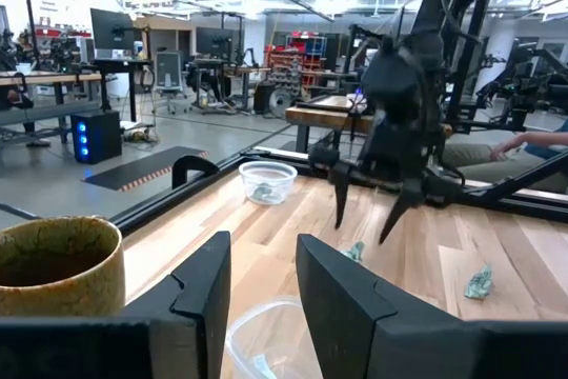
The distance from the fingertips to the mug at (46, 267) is 238 mm.
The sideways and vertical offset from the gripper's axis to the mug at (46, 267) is 166 mm to the left and 97 mm down.
